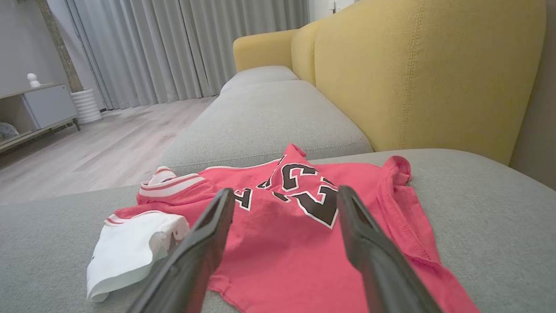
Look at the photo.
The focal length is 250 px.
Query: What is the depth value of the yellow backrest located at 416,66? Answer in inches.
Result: 20.1in.
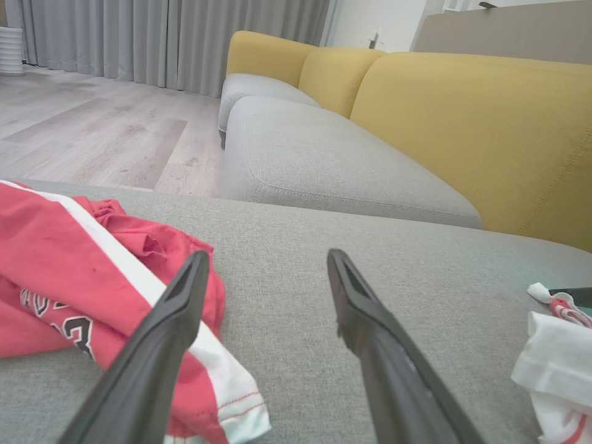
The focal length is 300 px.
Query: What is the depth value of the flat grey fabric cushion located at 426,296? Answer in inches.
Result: 10.7in.
